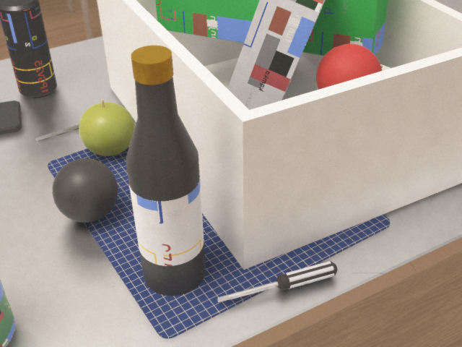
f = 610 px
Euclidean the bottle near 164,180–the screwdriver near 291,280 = 16.3 cm.
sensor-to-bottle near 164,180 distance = 48.3 cm.
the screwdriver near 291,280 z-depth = 56.2 cm.
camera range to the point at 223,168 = 55.8 cm.
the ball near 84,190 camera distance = 60.6 cm.
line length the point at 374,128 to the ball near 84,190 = 28.6 cm.
